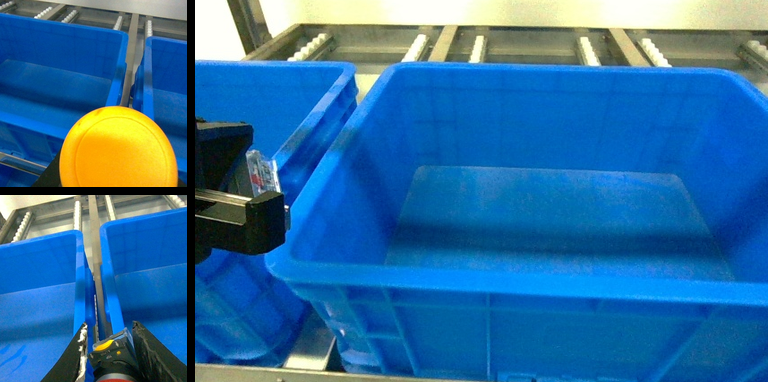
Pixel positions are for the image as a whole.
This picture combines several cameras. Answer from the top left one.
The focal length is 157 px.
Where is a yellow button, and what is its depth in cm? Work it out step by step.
Pixel: (117, 150)
Edges: (62, 146), (171, 146)
Span in pixels = 171 - 62 = 109 px
True span ~ 5.0 cm
Depth = focal length * true span / span in pixels = 157 * 5.0 / 109 = 7.2 cm
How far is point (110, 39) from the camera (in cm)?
40.7
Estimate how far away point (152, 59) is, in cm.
41.8
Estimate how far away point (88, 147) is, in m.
0.070
